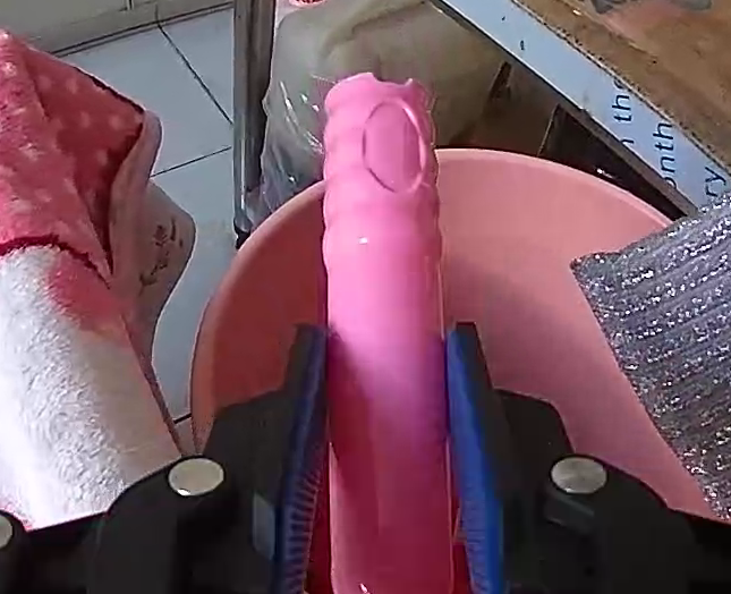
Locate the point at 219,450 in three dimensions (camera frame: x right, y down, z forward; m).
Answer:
(-0.020, 0.022, 0.096)

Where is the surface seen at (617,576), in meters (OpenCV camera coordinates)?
(0.026, 0.031, 0.067)

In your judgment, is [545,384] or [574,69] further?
[545,384]

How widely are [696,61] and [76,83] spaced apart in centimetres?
27.8

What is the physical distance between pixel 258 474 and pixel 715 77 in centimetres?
25.7

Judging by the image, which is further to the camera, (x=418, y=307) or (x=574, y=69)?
(x=574, y=69)

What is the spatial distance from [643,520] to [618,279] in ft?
0.398

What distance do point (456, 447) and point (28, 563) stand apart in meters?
0.066

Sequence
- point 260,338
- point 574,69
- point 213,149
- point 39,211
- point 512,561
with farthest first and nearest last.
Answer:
point 213,149 → point 574,69 → point 260,338 → point 39,211 → point 512,561

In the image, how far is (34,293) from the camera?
190 mm

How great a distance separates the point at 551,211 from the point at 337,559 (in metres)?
0.236

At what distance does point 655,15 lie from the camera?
28.0 cm

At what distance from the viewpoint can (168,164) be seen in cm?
89.8

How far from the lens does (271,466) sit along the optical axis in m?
0.090

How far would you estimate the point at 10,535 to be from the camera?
7.3 cm

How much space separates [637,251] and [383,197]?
0.086m

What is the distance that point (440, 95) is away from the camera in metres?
0.534

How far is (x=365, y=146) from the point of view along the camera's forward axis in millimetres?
135

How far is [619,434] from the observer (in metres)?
0.356

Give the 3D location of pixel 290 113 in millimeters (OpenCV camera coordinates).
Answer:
(-61, -146, 548)

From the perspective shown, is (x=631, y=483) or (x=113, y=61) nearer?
(x=631, y=483)

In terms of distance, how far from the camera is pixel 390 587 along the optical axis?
11.1 cm

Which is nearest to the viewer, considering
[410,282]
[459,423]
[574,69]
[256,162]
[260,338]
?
[459,423]
